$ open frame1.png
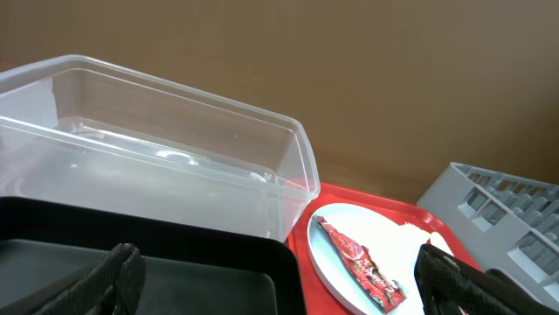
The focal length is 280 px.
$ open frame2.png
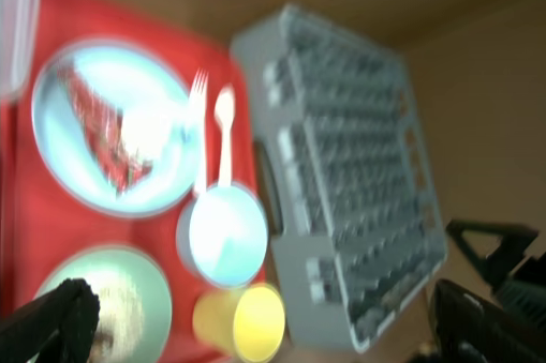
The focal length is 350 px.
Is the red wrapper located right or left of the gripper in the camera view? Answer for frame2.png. Left.
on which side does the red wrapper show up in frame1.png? Right.
